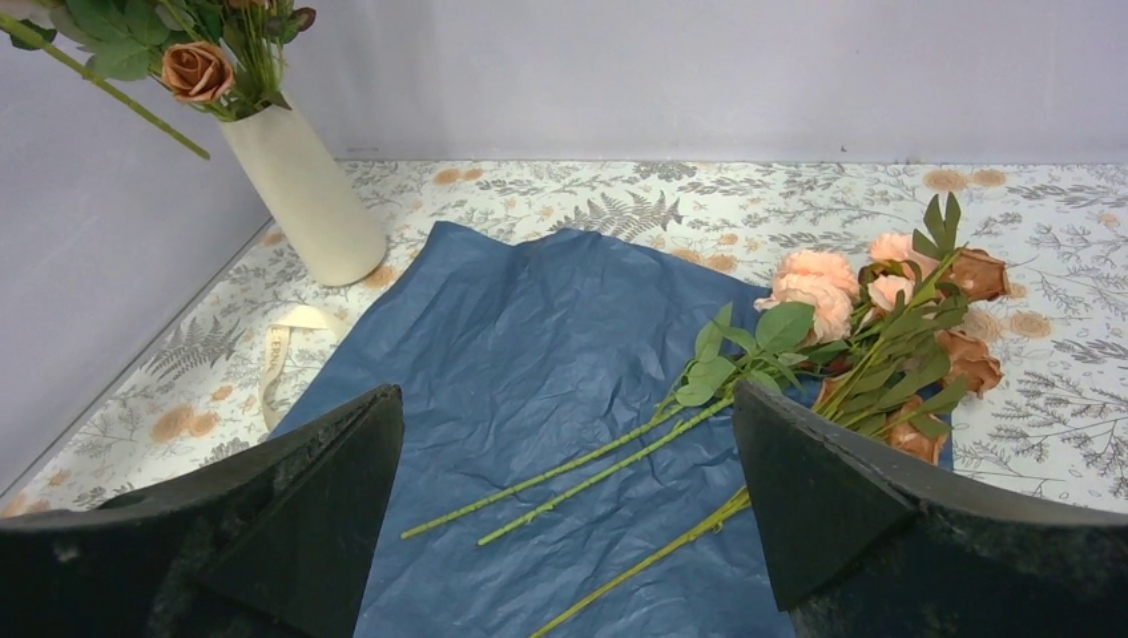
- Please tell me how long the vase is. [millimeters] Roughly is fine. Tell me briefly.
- around 206 millimeters
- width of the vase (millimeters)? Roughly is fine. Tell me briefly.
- Just about 87 millimeters.
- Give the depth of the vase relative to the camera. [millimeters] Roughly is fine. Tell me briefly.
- Estimated at 632 millimeters.
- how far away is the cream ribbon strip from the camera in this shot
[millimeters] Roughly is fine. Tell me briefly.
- 648 millimeters.
